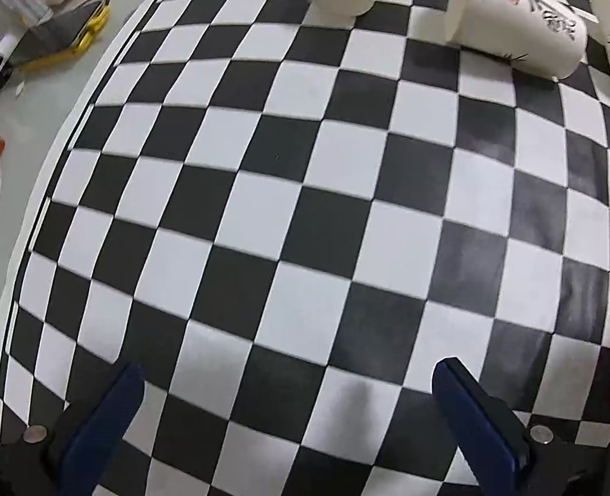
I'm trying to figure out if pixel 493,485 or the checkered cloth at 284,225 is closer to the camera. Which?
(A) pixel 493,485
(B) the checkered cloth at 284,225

(A) pixel 493,485

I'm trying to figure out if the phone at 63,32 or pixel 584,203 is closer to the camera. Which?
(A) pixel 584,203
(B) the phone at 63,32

(A) pixel 584,203

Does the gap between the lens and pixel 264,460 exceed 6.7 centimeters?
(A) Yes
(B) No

(A) Yes

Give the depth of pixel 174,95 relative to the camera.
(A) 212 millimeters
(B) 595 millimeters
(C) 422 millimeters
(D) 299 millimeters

(A) 212 millimeters

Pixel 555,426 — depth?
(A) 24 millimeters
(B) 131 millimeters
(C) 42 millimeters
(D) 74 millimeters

(B) 131 millimeters

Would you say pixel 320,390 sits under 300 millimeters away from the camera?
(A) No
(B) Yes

(B) Yes

